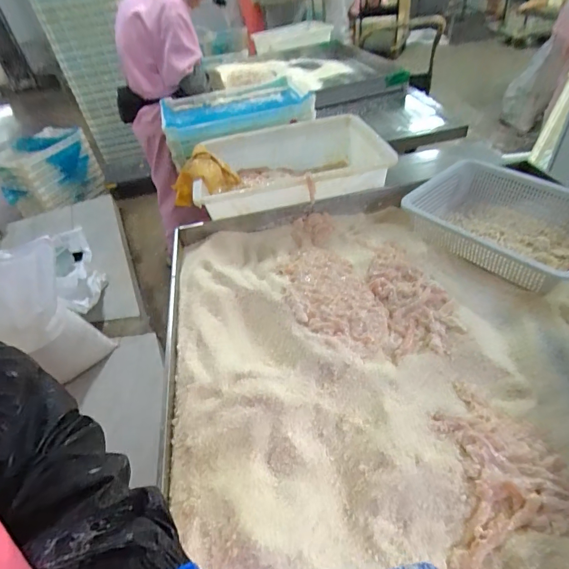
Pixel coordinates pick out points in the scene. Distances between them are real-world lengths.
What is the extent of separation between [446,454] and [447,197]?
66.9 cm

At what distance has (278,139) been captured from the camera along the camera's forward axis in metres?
1.195

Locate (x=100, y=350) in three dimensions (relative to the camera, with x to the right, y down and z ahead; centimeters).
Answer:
(-83.4, 29.8, 171.1)

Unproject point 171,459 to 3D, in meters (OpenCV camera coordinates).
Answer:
(-0.162, 0.253, 0.544)

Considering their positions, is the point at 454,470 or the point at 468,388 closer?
the point at 454,470

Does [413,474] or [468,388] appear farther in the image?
[468,388]

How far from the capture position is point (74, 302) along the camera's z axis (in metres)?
1.634

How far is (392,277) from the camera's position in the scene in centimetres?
79.0

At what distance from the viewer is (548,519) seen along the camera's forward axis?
18.38 inches

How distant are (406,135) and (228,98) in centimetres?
86.2

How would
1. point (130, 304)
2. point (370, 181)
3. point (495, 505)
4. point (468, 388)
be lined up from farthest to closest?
1. point (130, 304)
2. point (370, 181)
3. point (468, 388)
4. point (495, 505)

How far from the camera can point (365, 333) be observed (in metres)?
0.692

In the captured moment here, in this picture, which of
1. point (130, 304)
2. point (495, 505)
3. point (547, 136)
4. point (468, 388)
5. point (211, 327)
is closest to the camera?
point (495, 505)

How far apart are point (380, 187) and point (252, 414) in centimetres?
67.5

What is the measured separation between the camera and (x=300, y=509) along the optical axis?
19.16 inches

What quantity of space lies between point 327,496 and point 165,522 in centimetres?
28.1

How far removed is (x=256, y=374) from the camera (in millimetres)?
630

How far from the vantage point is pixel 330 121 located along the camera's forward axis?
1.208 meters

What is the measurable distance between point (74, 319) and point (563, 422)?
1.694m

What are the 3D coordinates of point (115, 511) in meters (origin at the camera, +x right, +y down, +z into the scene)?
(-0.127, 0.171, 0.285)

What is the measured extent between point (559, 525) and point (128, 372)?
1649mm

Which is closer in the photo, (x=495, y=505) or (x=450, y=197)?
(x=495, y=505)

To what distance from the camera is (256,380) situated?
0.615 meters
